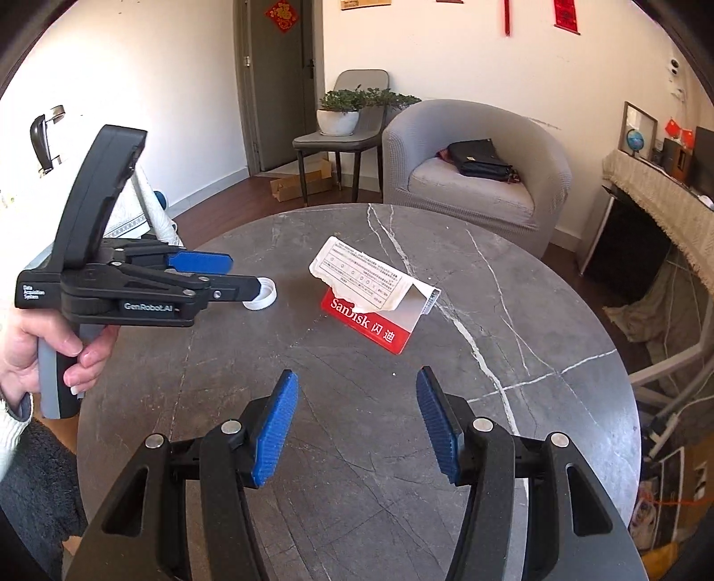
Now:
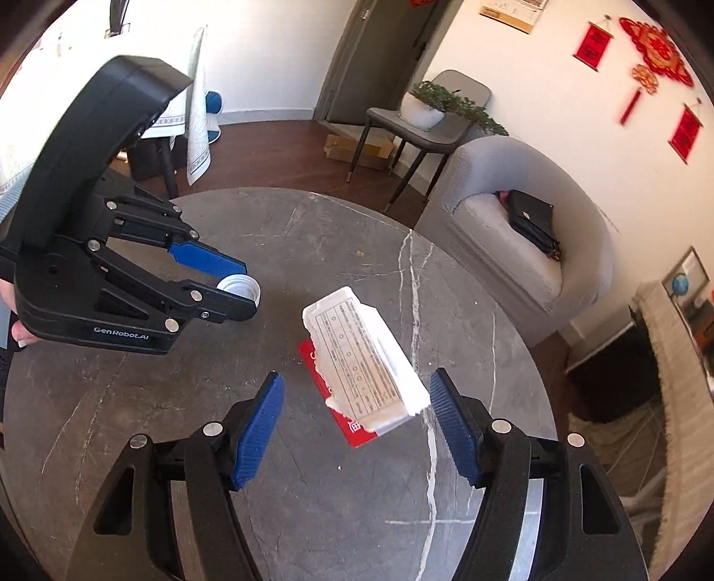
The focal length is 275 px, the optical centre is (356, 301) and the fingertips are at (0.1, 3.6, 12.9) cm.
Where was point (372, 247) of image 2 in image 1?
[345, 226]
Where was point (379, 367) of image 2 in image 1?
[377, 267]
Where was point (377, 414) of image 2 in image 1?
[392, 296]
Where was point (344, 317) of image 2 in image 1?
[339, 254]
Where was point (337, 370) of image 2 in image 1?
[350, 287]
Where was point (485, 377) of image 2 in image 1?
[482, 272]
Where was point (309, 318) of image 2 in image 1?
[315, 270]
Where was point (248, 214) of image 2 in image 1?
[239, 247]
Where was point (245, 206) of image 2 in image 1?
[234, 243]
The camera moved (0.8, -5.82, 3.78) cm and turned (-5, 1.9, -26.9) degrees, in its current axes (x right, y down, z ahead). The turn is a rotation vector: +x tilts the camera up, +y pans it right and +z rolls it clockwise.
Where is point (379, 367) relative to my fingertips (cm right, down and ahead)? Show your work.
Match in image 1: (377, 267)
Lens distortion: small
Without the rotation = (377, 267) rotated by (5, -1.9, 26.9) degrees = (387, 255)
Parallax in y = 255 − 367 = -112 px
Pixels from centre = 255 − 301 = -46 px
Depth = (focal length × move down − pixels from centre × move ahead) ÷ parallax = (275 × (-5.82) − (-46) × 3.78) ÷ (-112) = (-1600.5 − (-173.88)) ÷ (-112) = -1426.62 ÷ (-112) = 12.7 cm
Right of the camera = (x − centre x) × depth ÷ focal length = (379 − 356) × 12.7 ÷ 275 = 1.1 cm
Down from the camera = (y − centre y) × depth ÷ focal length = (367 − 301) × 12.7 ÷ 275 = 3.0 cm
Offset = (right, down, depth) − fingertips = (1.1, 3.0, 12.7) − (0.1, 3.6, 12.9) = (1.0, -0.6, -0.2) cm
Would the fingertips close on that exact spot? yes
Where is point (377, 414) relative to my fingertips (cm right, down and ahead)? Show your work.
Match in image 1: (392, 296)
Lens distortion: small
Without the rotation = (392, 296) rotated by (5, -1.9, 26.9) degrees = (387, 288)
Parallax in y = 288 − 414 = -126 px
Pixels from centre = 288 − 301 = -13 px
Depth = (focal length × move down − pixels from centre × move ahead) ÷ parallax = (275 × (-5.82) − (-13) × 3.78) ÷ (-126) = (-1600.5 − (-49.14)) ÷ (-126) = -1551.36 ÷ (-126) = 12.3 cm
Right of the camera ≈ 1.0 cm
Down from the camera ≈ 5.4 cm
Offset = (right, down, depth) − fingertips = (1.0, 5.4, 12.3) − (0.1, 3.6, 12.9) = (0.9, 1.8, -0.6) cm
Would the fingertips close on that exact spot? maybe
